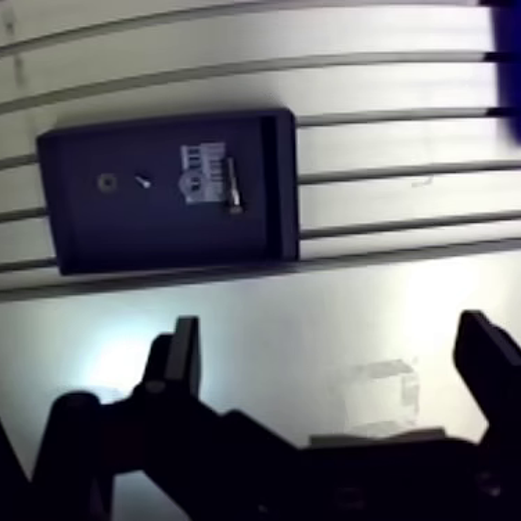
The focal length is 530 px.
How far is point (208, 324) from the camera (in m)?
0.494
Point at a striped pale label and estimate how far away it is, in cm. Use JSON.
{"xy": [197, 157], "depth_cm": 43.4}
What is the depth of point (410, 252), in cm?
47.4
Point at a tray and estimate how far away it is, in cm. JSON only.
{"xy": [75, 229], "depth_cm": 45.9}
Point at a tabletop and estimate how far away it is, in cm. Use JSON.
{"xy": [416, 137], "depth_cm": 43.1}
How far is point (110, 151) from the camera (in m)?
0.432
